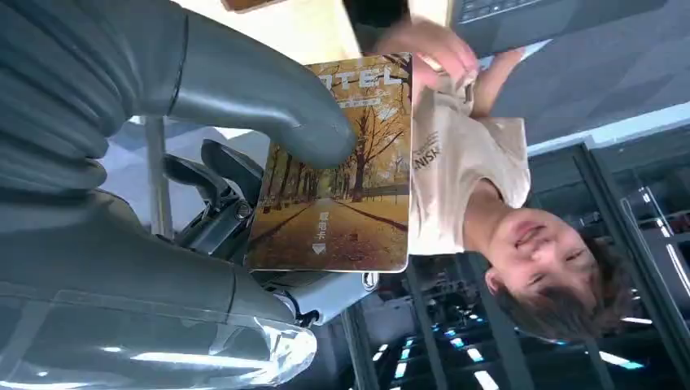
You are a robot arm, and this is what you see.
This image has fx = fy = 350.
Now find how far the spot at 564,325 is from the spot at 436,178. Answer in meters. 0.35 m
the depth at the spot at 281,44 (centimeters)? 48 cm
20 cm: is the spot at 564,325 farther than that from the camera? yes
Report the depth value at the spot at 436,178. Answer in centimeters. 74 cm
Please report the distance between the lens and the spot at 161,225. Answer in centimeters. 139 cm
